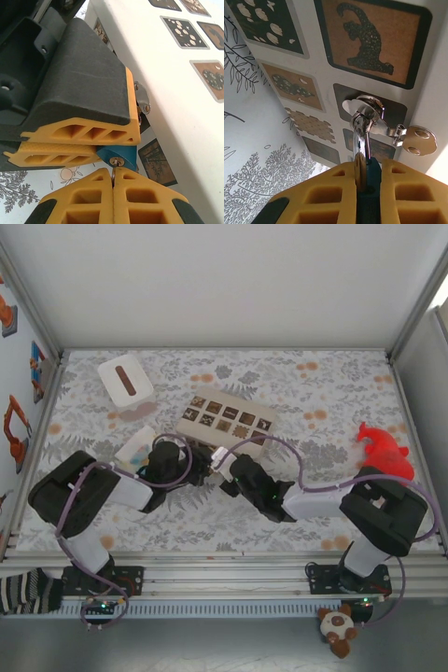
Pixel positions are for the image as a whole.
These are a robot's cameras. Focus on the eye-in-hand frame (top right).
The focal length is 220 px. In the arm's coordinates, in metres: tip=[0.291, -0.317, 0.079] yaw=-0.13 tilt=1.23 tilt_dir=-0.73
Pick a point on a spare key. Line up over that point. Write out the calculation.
Spare key: pixel (418, 140)
Going straight down, the gripper lands at: (246, 119)
Gap right in the picture: about 0.014 m
Gap up in the picture: about 0.019 m (measured parallel to the ground, though from here the point appears below the landing spot)
Picture right, in the arm's axes = (cos(yaw), sin(yaw)) = (cos(-0.13), sin(-0.13)) = (0.992, -0.130)
Picture up, in the arm's axes = (-sin(yaw), cos(yaw)) = (0.130, 0.992)
Move = gap right * picture right + gap up * picture up = 0.014 * (0.992, -0.130) + 0.019 * (0.130, 0.992) = (0.016, 0.017) m
Goal = tip + move = (0.291, -0.317) + (0.016, 0.017) = (0.307, -0.300) m
Distance to move = sqrt(0.016^2 + 0.017^2) = 0.023 m
Lined up to begin with (within 0.02 m)? 0.023 >= 0.02, so no
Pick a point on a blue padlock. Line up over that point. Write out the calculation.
Blue padlock: pixel (370, 197)
Going straight down, the gripper lands at: (246, 119)
Gap right in the picture: about -0.011 m (measured parallel to the ground, though from here the point appears right of the landing spot)
Gap up in the picture: about 0.025 m (measured parallel to the ground, though from here the point appears below the landing spot)
Picture right, in the arm's axes = (cos(yaw), sin(yaw)) = (cos(-0.13), sin(-0.13)) = (0.992, -0.130)
Picture up, in the arm's axes = (-sin(yaw), cos(yaw)) = (0.130, 0.992)
Move = gap right * picture right + gap up * picture up = -0.011 * (0.992, -0.130) + 0.025 * (0.130, 0.992) = (-0.008, 0.026) m
Goal = tip + move = (0.291, -0.317) + (-0.008, 0.026) = (0.283, -0.291) m
Distance to move = sqrt((-0.008)^2 + 0.026^2) = 0.027 m
Lined up to begin with (within 0.02 m)? 0.027 >= 0.02, so no
